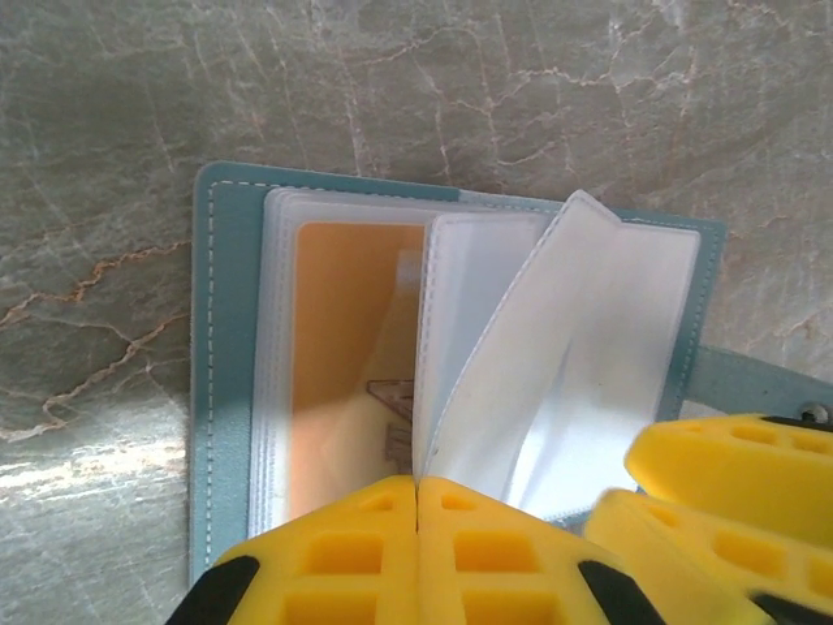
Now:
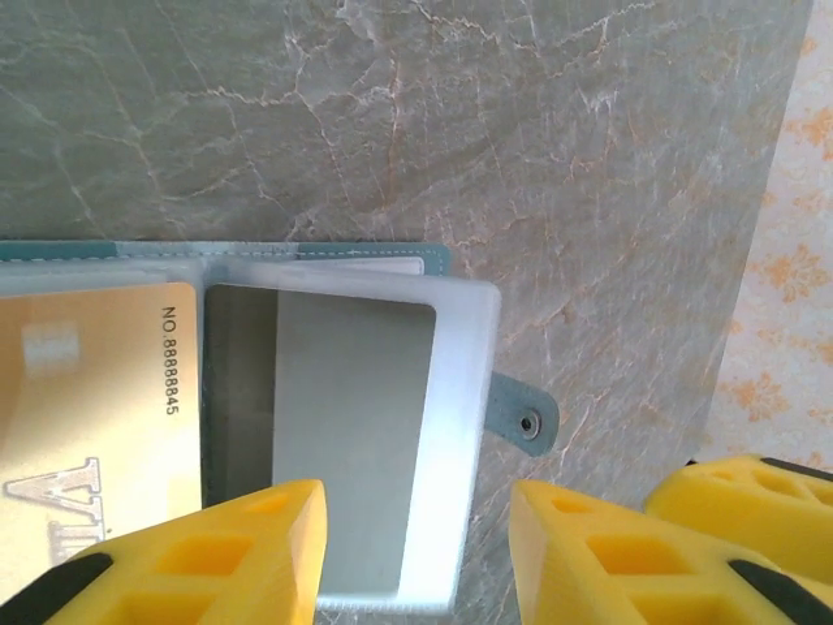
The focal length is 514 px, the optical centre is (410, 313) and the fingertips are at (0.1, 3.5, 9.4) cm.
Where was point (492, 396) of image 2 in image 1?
[760, 387]
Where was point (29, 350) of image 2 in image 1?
[400, 271]
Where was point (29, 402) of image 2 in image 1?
[394, 316]
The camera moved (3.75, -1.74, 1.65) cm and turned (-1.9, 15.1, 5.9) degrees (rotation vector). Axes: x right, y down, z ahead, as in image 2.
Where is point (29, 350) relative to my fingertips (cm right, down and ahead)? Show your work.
Same point in image 1: (400, 271)
Lens distortion: small
Without the rotation = (400, 271) rotated by (1.9, -15.1, -5.9) degrees = (255, 260)
Shift in x = 255 - 29 = 226 px
Pixels from centre = 255 - 410 = -155 px
Depth = (focal length * move right - pixels from centre * move ahead) / shift = (514 * 3.75 - (-155) * 1.65) / 226 = (1927.5 - (-255.75)) / 226 = 2183.25 / 226 = 9.7 cm
Right of the camera = (x - centre x) * depth / focal length = (29 - 410) * 9.7 / 514 = -7.2 cm
Down from the camera = (y - centre y) * depth / focal length = (350 - 313) * 9.7 / 514 = 0.7 cm
Offset = (right, down, depth) - fingertips = (-7.2, 0.7, 9.7) - (0.1, 3.5, 9.4) = (-7.3, -2.8, 0.3) cm
If I closed now, would that point be between the fingertips? no
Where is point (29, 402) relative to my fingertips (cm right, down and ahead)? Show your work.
Same point in image 1: (394, 316)
Lens distortion: small
Without the rotation = (394, 316) rotated by (1.9, -15.1, -5.9) degrees = (254, 308)
Shift in x = 254 - 29 = 225 px
Pixels from centre = 254 - 410 = -156 px
Depth = (focal length * move right - pixels from centre * move ahead) / shift = (514 * 3.75 - (-156) * 1.65) / 225 = (1927.5 - (-257.4)) / 225 = 2184.9 / 225 = 9.7 cm
Right of the camera = (x - centre x) * depth / focal length = (29 - 410) * 9.7 / 514 = -7.2 cm
Down from the camera = (y - centre y) * depth / focal length = (402 - 313) * 9.7 / 514 = 1.7 cm
Offset = (right, down, depth) - fingertips = (-7.2, 1.7, 9.7) - (0.1, 3.5, 9.4) = (-7.3, -1.8, 0.3) cm
If I closed now, would that point be between the fingertips? no
